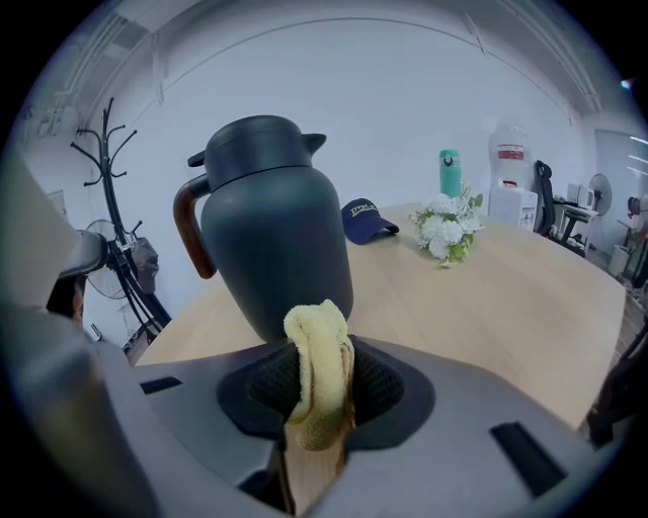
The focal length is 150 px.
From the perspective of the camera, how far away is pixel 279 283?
0.111 m

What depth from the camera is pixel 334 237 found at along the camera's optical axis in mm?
123

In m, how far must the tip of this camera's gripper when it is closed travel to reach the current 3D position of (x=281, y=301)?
0.036

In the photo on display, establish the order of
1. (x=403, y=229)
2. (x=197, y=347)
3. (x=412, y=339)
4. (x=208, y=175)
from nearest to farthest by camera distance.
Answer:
(x=208, y=175)
(x=412, y=339)
(x=197, y=347)
(x=403, y=229)

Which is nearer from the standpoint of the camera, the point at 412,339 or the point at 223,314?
the point at 412,339

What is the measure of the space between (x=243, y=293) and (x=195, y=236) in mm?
102

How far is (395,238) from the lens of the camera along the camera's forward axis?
0.402 metres

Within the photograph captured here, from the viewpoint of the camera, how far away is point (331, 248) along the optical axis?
123mm

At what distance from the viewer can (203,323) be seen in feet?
0.783

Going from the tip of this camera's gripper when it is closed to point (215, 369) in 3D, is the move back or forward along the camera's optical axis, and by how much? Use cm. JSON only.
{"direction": "back", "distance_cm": 5.7}

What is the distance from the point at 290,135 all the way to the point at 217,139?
5.6 centimetres

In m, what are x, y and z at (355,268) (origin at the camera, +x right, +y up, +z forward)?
(0.059, -0.019, 0.302)

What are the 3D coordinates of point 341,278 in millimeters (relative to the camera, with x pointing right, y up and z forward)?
(14, -18, 140)

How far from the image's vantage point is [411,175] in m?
0.833

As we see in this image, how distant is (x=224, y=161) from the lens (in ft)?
0.287

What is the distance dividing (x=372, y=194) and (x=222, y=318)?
953 mm

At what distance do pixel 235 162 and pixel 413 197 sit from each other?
1079 mm

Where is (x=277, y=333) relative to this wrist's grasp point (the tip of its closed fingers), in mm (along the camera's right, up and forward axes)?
(-40, -19, 30)

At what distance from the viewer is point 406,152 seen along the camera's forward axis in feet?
2.538

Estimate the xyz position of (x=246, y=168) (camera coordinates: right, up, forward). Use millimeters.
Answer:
(-55, 62, 89)

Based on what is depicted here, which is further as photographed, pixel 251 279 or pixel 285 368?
pixel 251 279

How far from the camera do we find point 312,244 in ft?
0.359

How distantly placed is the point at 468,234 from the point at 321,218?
11.50 inches

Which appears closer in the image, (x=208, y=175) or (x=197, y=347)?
(x=208, y=175)

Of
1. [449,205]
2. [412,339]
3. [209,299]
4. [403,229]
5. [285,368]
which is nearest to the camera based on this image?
[285,368]

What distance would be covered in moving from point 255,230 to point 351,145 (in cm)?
95.8

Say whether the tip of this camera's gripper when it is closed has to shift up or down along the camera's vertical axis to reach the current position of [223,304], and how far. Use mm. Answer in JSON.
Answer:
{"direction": "down", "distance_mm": 44}
